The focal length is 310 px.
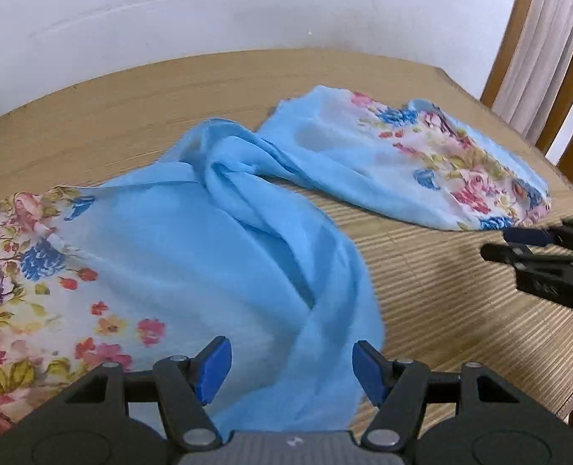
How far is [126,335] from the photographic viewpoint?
20.0cm

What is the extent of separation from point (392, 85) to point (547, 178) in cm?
37.7

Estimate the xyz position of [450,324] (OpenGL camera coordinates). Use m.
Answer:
(0.136, -0.074, -0.226)

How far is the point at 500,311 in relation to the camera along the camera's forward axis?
0.776 ft

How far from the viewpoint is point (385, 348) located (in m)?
0.210

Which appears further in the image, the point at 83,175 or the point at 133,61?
the point at 133,61

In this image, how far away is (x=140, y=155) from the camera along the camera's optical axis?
356 millimetres

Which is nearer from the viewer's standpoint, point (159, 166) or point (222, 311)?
point (222, 311)

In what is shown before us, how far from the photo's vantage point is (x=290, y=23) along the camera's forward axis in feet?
2.082

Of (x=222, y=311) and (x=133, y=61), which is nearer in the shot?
(x=222, y=311)

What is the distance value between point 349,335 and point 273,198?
5.69 inches

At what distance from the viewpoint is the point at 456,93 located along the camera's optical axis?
0.669m

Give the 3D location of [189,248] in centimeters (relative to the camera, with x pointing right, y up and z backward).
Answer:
(-8.2, -1.2, -25.8)

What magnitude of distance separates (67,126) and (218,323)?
46.3 centimetres

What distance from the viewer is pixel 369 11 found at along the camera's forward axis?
2.156 feet

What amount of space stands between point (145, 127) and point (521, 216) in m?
0.542

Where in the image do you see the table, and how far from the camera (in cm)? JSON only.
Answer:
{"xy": [440, 290], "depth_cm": 24.8}

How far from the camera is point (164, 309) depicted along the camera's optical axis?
218 millimetres
